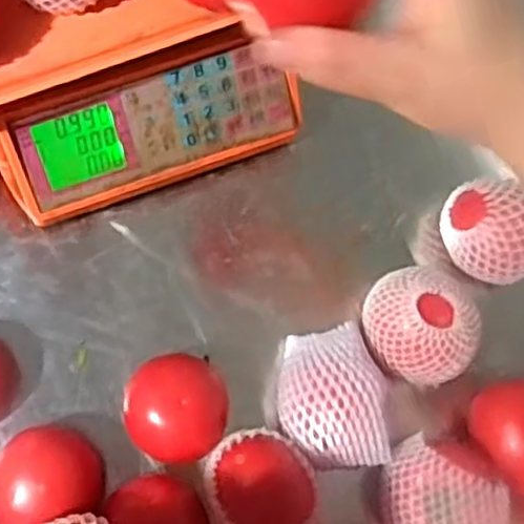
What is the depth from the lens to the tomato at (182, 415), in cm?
47.2
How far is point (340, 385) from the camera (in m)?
0.439
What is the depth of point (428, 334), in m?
0.449
